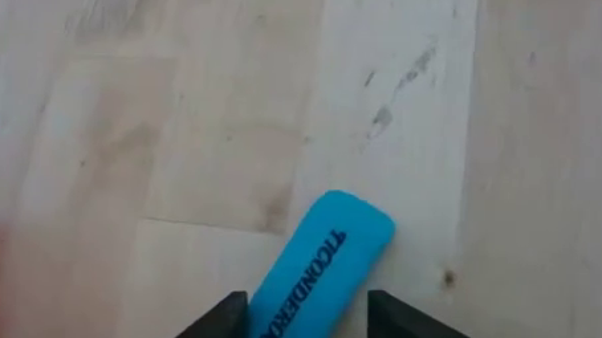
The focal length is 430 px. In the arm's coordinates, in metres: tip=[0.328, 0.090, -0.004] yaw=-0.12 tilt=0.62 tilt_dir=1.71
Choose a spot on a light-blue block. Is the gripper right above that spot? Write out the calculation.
Light-blue block: pixel (316, 300)
Going straight down, the gripper lands at: (304, 307)
Gap right in the picture ≈ 0.003 m
Gap up in the picture ≈ 0.000 m
Picture right, in the arm's axes = (cos(yaw), sin(yaw)) = (cos(-0.12), sin(-0.12)) = (0.993, -0.120)
Picture up, in the arm's axes = (-sin(yaw), cos(yaw)) = (0.120, 0.993)
Move = gap right * picture right + gap up * picture up = 0.003 * (0.993, -0.120) + 0.000 * (0.120, 0.993) = (0.003, 0.000) m
Goal = tip + move = (0.328, 0.090) + (0.003, 0.000) = (0.331, 0.090) m
Distance to move = sqrt(0.003^2 + 0.000^2) = 0.003 m
Lined up (within 0.02 m)? 0.003 < 0.02, so yes
